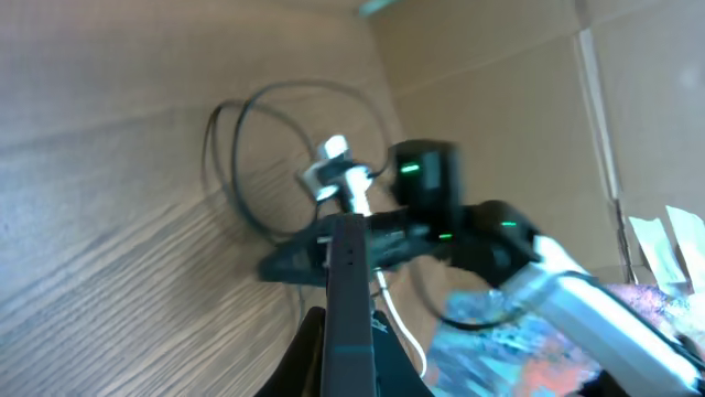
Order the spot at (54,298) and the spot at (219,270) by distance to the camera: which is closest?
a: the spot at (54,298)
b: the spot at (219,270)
a
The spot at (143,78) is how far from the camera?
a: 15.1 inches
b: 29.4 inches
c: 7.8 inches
a
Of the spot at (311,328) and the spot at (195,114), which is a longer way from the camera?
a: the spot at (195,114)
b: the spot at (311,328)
a
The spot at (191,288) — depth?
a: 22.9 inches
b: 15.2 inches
b
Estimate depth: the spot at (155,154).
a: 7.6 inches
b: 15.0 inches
b
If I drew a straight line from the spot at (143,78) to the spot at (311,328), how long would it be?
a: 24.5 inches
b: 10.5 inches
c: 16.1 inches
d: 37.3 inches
c
